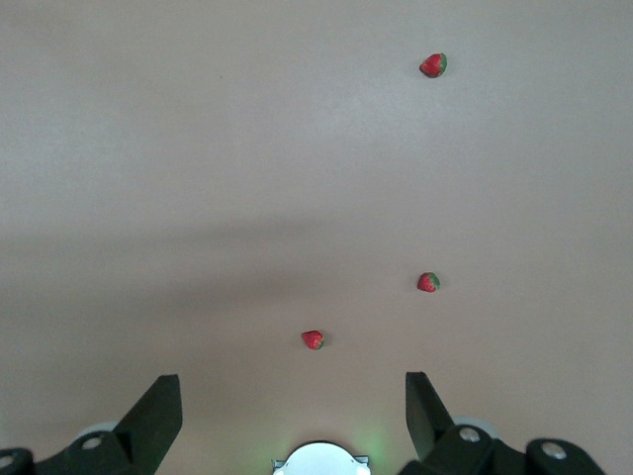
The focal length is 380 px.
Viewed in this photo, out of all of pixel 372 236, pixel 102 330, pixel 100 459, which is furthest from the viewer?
pixel 102 330

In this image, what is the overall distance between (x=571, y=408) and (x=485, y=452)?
786mm

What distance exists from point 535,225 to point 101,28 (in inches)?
29.90

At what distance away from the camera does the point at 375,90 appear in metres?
0.593

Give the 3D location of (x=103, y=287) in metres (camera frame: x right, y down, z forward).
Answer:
(-0.384, 0.086, 0.677)

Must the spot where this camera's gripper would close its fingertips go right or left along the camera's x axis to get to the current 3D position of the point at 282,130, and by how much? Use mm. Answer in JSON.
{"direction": "left", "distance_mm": 48}

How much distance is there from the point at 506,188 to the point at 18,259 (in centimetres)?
84.7

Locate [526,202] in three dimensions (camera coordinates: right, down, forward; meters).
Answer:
(0.340, -0.060, 0.623)

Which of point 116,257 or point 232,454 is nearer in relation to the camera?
point 116,257

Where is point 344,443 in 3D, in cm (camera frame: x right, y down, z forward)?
(5.0, 39.8, 73.9)

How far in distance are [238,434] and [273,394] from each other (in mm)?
115

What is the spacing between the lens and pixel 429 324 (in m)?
0.678

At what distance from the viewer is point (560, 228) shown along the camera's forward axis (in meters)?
0.630

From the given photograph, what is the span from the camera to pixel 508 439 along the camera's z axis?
0.726m

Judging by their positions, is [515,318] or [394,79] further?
[515,318]

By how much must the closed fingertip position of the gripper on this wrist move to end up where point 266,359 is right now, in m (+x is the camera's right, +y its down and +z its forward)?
(-0.086, 0.162, 0.540)

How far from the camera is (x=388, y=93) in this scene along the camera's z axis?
1.947 ft

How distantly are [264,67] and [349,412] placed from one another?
2.049 ft

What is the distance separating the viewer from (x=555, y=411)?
708 mm

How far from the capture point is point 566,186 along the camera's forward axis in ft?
2.016

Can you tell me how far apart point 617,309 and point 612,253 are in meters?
0.102

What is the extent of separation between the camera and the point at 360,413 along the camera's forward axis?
0.723 m

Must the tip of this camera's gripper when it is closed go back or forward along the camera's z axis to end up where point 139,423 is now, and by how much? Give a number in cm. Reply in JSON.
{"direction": "back", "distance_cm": 4.7}

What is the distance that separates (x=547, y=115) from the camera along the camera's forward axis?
59.2 cm

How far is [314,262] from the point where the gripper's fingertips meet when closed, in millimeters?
496

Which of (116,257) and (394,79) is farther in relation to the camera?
(116,257)

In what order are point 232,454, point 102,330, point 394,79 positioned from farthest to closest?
1. point 232,454
2. point 102,330
3. point 394,79
